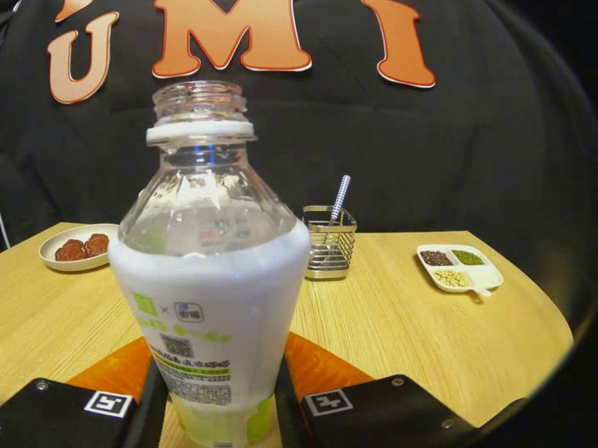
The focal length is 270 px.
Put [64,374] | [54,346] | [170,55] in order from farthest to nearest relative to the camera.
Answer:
[170,55], [54,346], [64,374]

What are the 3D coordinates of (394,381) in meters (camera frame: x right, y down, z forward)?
(0.042, 0.067, 0.083)

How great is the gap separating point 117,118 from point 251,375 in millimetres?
682

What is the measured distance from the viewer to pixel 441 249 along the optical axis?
48.0 centimetres

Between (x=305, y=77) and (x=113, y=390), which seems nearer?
(x=113, y=390)

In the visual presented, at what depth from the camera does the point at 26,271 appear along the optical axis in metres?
0.307

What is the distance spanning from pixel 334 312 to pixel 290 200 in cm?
32.3

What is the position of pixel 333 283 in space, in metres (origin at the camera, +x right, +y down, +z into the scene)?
(0.056, 0.102, 0.401)

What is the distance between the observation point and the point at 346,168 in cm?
56.9

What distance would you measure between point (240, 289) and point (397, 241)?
53.4cm

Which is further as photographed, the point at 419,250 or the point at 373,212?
the point at 373,212

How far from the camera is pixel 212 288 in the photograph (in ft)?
0.200

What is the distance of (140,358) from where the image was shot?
0.095 metres

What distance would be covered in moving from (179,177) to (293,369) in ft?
0.331

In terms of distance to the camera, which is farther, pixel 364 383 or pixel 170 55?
pixel 170 55

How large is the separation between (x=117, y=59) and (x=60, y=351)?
71.0 centimetres

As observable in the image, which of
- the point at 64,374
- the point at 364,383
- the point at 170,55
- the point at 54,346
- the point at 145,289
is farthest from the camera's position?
the point at 170,55

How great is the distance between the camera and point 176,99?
69 mm

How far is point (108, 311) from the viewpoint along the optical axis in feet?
0.908

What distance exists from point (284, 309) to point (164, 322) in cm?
3.6

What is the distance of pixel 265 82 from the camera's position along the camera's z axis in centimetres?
48.5

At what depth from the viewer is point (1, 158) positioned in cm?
47.6

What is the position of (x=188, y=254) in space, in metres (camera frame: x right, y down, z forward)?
(-0.026, 0.009, 0.061)
